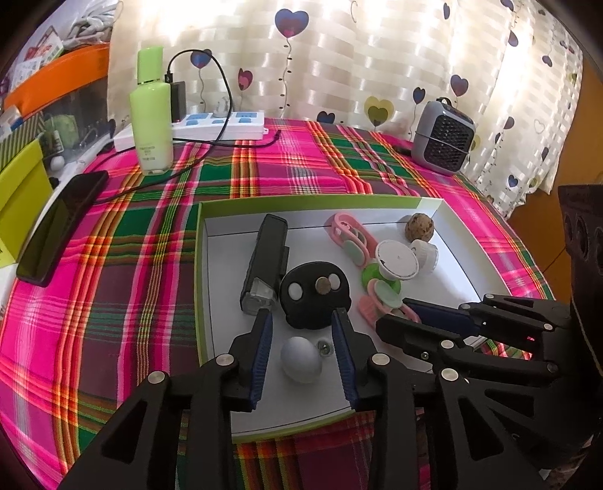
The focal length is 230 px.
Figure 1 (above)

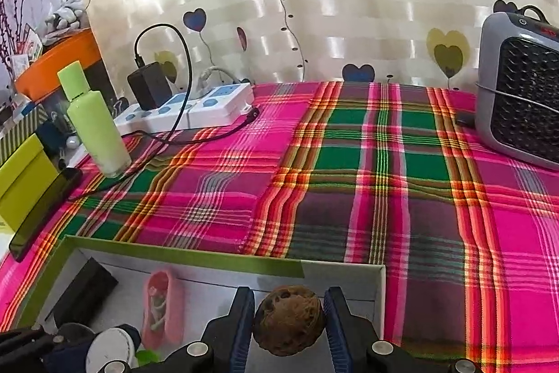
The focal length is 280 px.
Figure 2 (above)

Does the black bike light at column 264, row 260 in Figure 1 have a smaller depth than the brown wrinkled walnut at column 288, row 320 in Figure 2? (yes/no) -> no
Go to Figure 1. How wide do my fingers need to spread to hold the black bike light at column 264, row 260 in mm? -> 23
